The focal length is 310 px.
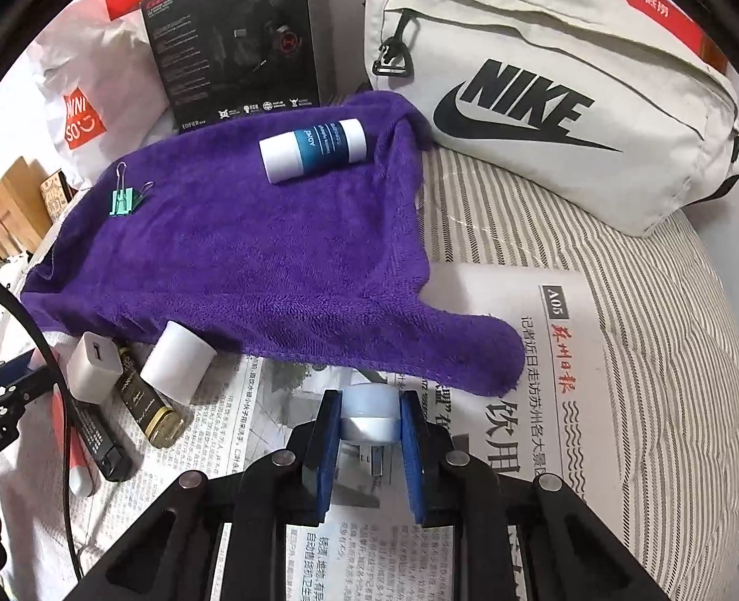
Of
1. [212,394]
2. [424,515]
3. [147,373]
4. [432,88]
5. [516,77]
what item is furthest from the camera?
[432,88]

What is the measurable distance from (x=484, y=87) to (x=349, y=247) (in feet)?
0.522

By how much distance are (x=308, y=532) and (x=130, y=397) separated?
0.370 ft

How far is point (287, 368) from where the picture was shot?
0.138 m

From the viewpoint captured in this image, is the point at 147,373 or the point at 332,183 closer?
the point at 147,373

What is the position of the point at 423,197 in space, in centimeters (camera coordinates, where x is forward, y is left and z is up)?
(20.6, -3.7, 7.3)

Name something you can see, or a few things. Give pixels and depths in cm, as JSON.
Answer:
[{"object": "small white plug", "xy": [370, 414], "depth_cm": 10.3}]

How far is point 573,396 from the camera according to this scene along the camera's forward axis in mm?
116

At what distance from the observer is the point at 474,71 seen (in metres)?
0.169

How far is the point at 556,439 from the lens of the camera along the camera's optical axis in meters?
0.107

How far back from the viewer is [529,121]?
0.173 metres

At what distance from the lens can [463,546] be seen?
43 mm

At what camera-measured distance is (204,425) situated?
12.2cm

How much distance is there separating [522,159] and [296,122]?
19.0 cm

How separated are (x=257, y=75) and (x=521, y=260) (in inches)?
13.44

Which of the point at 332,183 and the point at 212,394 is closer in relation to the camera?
the point at 212,394

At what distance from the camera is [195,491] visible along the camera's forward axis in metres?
0.054

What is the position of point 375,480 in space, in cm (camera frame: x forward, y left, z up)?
(10.7, -0.2, -7.2)
